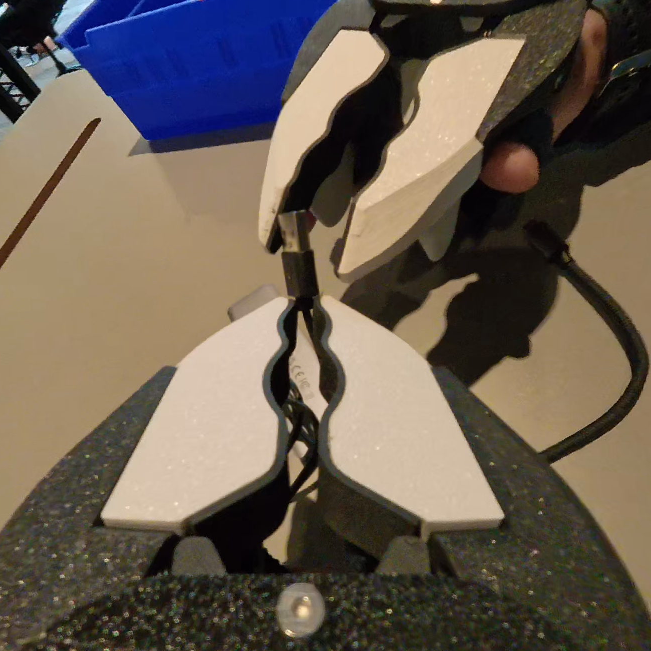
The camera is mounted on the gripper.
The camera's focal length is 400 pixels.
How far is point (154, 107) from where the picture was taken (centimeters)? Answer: 37.1 cm
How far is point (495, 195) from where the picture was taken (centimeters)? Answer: 24.9 cm
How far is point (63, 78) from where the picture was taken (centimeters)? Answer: 58.6 cm
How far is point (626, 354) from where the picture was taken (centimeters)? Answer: 18.5 cm
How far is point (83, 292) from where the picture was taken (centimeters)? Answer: 30.6 cm
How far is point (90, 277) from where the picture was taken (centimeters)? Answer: 31.4 cm
